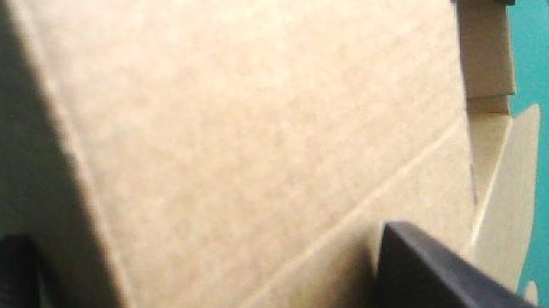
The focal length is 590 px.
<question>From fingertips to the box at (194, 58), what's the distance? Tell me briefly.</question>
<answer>Right now, the box at (194, 58) is 4.8 centimeters from the gripper tips.</answer>
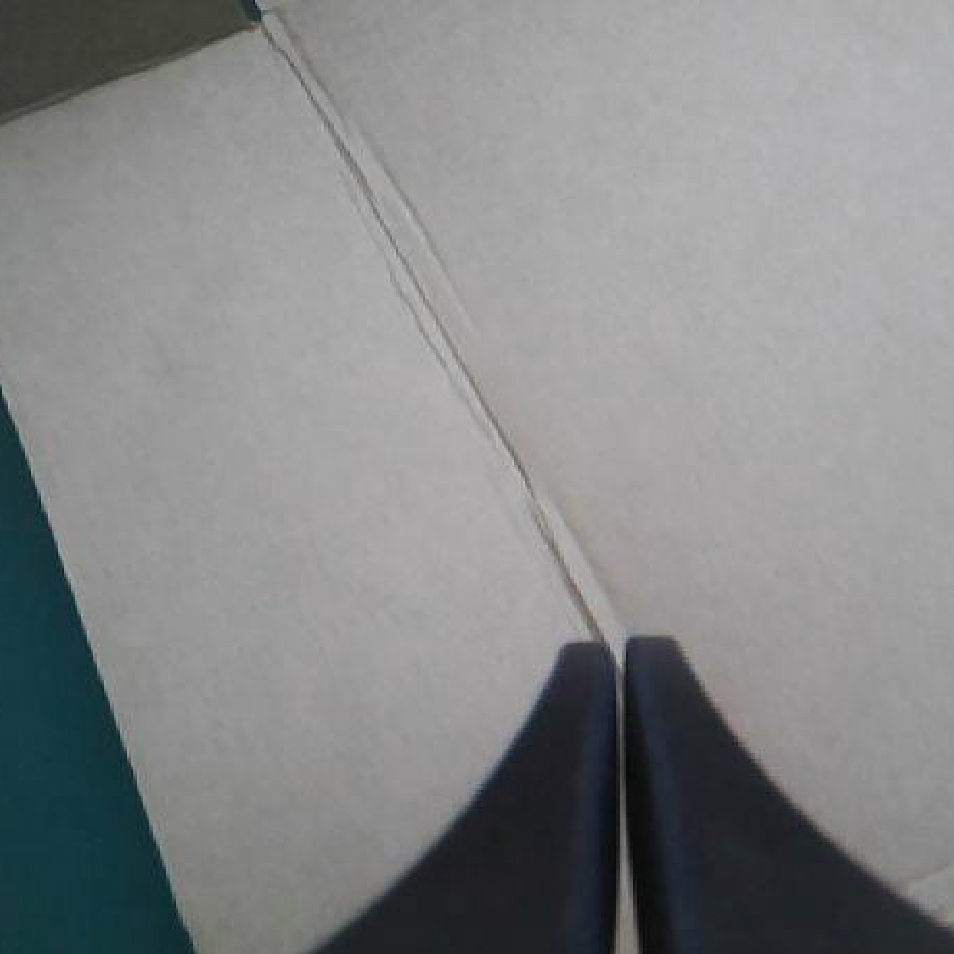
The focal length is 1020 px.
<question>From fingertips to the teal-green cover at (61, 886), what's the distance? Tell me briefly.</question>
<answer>Right now, the teal-green cover at (61, 886) is 17.8 centimeters from the gripper tips.</answer>
